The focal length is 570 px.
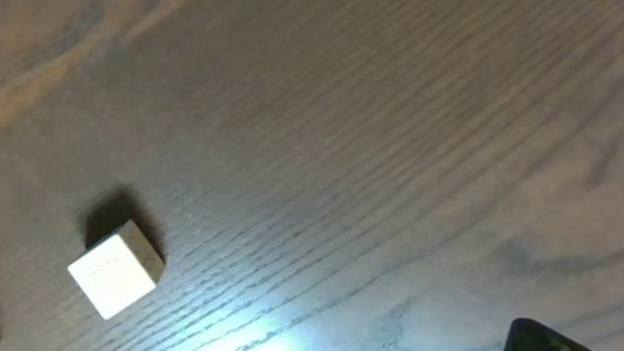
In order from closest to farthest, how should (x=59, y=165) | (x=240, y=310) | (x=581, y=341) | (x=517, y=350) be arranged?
1. (x=517, y=350)
2. (x=59, y=165)
3. (x=240, y=310)
4. (x=581, y=341)

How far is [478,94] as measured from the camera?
0.28m

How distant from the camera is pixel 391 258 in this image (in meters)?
0.29

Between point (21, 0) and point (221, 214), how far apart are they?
14.3 centimetres

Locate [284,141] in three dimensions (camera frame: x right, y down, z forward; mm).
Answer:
(-14, -17, 275)

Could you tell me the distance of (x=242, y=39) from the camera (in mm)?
266

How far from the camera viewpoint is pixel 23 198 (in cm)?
26.3

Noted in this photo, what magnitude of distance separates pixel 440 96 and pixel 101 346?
0.21 metres

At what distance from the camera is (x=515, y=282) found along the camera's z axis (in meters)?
0.30

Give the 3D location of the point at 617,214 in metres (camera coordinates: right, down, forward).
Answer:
(0.143, 0.018, 0.299)

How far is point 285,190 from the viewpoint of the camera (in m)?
0.28

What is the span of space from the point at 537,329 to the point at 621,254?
235 millimetres

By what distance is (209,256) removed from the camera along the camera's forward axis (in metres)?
0.28

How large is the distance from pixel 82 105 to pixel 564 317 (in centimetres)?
25.9

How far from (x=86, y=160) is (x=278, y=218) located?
10.0cm

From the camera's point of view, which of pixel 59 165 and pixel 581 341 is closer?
pixel 59 165

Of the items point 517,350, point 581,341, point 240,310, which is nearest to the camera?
point 517,350

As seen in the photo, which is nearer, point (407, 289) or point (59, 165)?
point (59, 165)

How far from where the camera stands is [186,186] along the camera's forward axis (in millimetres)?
272

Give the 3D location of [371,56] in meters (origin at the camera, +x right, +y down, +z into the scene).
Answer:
(0.026, -0.056, 0.275)

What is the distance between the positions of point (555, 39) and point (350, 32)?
0.10 meters

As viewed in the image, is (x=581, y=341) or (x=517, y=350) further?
(x=581, y=341)

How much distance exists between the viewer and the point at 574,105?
28.9 cm
